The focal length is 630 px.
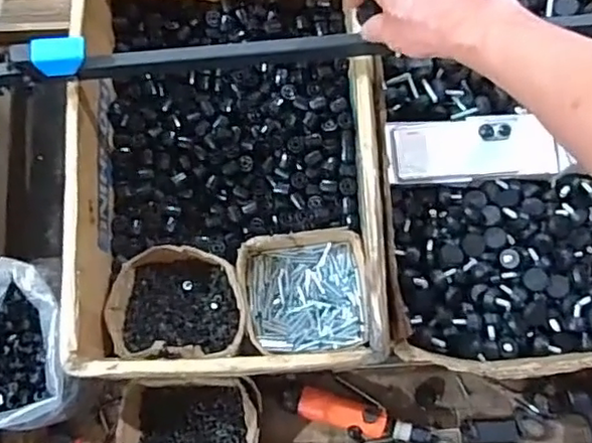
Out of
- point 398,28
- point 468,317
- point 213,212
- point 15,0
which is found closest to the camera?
point 398,28

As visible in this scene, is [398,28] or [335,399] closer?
[398,28]

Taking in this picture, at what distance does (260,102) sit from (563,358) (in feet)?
1.62

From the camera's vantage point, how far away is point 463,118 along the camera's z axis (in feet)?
2.73

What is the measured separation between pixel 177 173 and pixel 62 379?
30.2cm

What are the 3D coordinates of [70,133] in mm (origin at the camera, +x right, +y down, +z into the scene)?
(-253, -99, 708)

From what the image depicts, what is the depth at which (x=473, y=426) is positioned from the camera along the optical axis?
0.84 meters

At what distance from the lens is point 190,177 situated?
84.9 cm

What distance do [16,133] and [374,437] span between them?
0.68 meters

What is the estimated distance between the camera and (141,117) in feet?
2.81

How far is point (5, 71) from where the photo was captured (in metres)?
0.68

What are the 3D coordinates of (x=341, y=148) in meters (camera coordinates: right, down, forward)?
(0.060, -0.096, 0.825)

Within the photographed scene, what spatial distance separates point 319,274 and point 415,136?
0.22 m

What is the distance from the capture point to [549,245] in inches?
30.96

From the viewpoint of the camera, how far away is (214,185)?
0.85 m

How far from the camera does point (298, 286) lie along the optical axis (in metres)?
0.82

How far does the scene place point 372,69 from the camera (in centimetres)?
76.3

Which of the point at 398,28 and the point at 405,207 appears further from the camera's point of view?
the point at 405,207

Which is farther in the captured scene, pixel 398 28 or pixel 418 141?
pixel 418 141

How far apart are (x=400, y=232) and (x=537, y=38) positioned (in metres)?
0.36

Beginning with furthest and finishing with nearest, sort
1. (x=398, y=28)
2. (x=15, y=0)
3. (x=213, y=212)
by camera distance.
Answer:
1. (x=15, y=0)
2. (x=213, y=212)
3. (x=398, y=28)

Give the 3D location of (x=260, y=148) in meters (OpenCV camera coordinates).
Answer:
(-0.048, -0.099, 0.850)

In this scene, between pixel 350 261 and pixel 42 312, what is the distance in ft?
1.24
